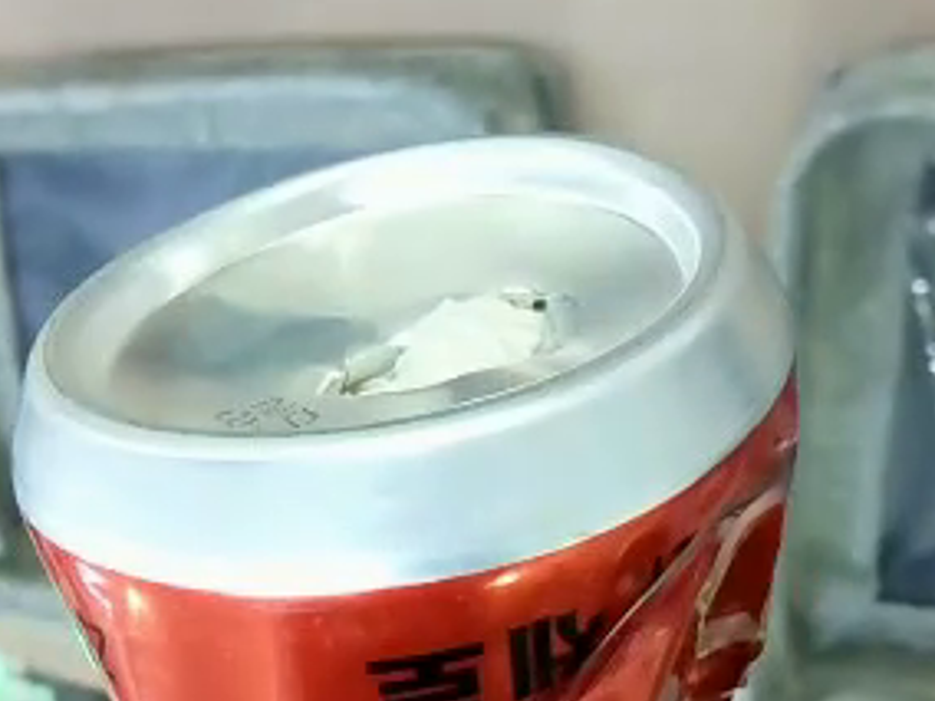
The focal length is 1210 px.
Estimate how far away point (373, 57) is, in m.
0.413
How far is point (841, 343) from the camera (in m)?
0.387
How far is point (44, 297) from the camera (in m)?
0.506
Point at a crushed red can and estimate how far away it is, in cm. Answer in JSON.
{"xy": [406, 449], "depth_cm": 7.8}
